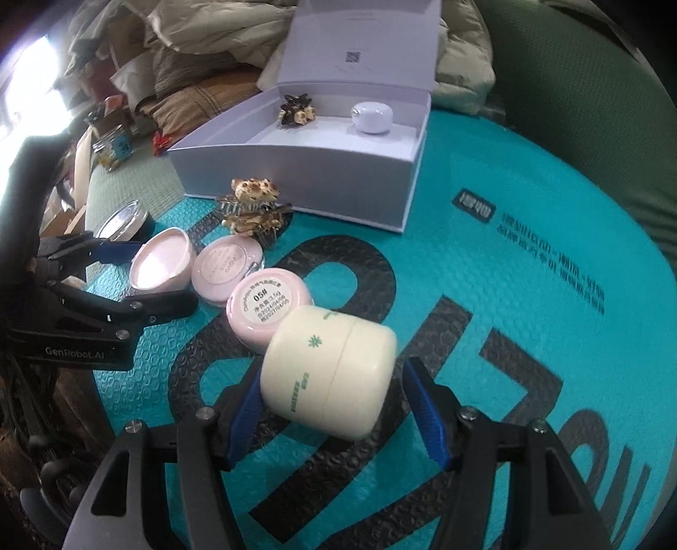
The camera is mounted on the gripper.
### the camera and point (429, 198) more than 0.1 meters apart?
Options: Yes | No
Yes

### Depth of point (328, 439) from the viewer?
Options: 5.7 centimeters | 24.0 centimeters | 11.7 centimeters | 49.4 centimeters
11.7 centimeters

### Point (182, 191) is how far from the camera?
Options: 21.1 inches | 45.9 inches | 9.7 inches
9.7 inches

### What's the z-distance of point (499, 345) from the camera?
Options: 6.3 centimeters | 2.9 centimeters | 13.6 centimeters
13.6 centimeters

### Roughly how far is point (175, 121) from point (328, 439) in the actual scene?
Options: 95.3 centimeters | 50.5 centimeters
50.5 centimeters

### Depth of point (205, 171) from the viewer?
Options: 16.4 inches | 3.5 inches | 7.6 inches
7.6 inches

